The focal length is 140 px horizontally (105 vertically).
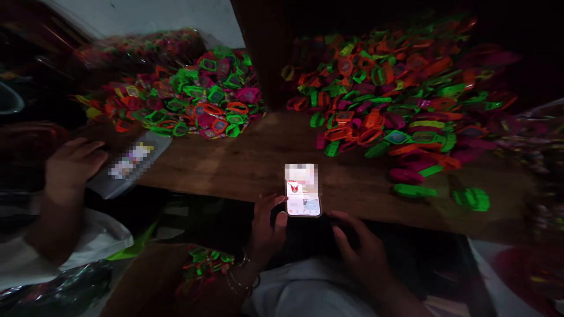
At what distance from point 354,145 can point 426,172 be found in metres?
0.15

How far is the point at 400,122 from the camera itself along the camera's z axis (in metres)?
0.31

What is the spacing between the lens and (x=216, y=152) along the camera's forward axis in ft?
1.33

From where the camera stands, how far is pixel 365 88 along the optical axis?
41.1cm

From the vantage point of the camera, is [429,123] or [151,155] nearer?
[429,123]

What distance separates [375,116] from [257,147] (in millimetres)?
300

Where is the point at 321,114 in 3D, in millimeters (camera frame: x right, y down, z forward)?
(123, -163, 385)

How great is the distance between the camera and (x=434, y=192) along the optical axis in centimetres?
25.9

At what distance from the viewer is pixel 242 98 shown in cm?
37.3

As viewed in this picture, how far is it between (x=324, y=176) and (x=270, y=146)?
17.7cm

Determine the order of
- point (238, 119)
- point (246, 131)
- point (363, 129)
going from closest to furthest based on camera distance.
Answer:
point (363, 129) < point (238, 119) < point (246, 131)

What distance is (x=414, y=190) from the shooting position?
26.6 cm

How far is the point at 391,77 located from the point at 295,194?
18.55 inches

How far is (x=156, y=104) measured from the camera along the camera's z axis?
1.483 ft

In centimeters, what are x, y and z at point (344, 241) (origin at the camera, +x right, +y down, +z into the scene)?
(10.9, 17.7, 22.5)

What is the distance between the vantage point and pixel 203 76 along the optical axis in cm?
40.3

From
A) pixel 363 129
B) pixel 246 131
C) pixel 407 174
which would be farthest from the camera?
pixel 246 131

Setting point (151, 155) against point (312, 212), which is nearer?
point (312, 212)

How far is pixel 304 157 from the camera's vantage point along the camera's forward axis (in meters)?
0.36

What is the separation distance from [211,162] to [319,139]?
0.31 metres

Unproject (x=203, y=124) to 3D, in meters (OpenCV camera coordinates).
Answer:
(-0.208, -0.129, 0.391)

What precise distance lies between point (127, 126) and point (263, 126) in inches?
20.61
